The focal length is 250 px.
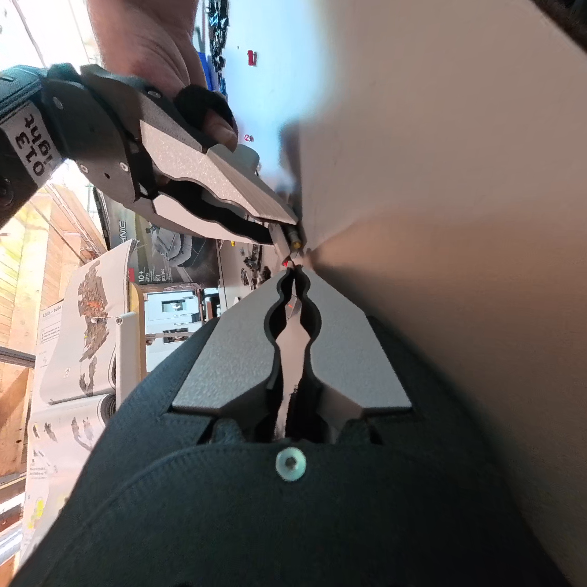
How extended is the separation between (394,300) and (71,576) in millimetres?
99

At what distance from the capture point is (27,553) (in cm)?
38.7

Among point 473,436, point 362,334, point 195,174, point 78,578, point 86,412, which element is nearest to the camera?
point 78,578

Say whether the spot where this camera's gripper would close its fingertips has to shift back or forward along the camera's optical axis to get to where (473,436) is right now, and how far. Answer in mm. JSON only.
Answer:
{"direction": "back", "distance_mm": 94}

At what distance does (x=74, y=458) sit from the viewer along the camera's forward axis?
36.2cm

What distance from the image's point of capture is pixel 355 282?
0.373ft

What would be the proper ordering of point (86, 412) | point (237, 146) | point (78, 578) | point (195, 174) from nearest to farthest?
point (78, 578), point (195, 174), point (237, 146), point (86, 412)

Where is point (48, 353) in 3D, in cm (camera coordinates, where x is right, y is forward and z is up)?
(-46.8, 47.0, -11.5)

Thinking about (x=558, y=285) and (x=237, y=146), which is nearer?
(x=558, y=285)

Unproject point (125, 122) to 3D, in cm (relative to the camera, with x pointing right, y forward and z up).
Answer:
(-9.5, 13.9, 9.7)

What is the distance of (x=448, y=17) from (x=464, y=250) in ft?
0.204

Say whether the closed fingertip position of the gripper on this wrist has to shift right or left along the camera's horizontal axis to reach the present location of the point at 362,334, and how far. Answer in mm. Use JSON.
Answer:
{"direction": "right", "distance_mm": 24}

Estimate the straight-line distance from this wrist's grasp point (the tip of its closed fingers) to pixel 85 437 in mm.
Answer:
408

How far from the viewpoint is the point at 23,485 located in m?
2.784

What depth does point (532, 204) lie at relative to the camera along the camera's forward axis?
5.3 centimetres

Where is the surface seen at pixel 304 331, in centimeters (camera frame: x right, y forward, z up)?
(0.8, 17.4, -2.7)

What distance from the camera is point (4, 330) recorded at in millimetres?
3573

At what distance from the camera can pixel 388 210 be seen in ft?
0.301

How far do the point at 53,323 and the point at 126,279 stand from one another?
22.8 cm

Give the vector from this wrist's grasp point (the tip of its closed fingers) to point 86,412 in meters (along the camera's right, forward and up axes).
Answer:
(-0.281, 0.182, -0.177)

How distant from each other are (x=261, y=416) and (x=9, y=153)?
18.7cm

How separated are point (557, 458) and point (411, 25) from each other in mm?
122

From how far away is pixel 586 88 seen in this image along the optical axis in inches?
1.76

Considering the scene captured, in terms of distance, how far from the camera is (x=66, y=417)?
1.151 feet

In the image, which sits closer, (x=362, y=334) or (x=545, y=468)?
(x=545, y=468)

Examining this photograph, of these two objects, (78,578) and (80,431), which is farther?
(80,431)

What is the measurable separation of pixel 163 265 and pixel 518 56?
73.6 cm
